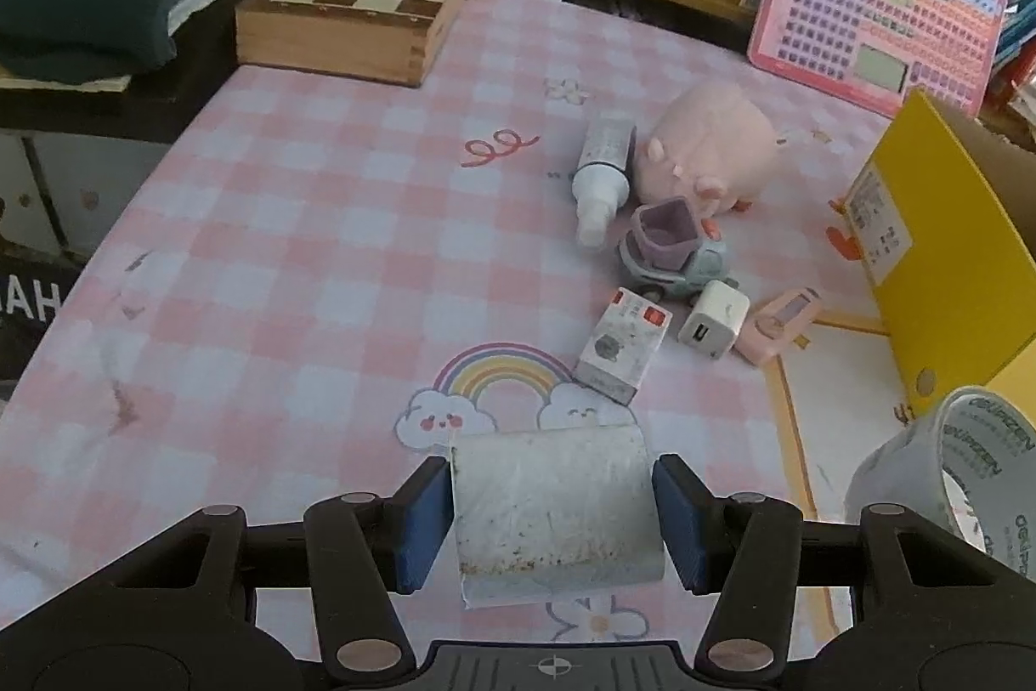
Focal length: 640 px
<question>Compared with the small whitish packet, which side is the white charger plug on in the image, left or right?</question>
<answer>right</answer>
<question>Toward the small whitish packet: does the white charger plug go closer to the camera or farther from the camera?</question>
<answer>closer</answer>
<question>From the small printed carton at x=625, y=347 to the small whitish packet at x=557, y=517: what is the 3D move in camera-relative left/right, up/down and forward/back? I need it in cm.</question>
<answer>3.2 to the left, 3.1 down, 15.8 back</answer>
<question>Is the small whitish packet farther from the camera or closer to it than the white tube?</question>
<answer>closer</answer>
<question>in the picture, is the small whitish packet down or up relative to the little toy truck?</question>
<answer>down</answer>
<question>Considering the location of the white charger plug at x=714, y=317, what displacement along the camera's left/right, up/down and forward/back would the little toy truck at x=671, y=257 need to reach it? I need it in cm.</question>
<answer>1.9 to the right, 3.0 down, 1.4 back</answer>
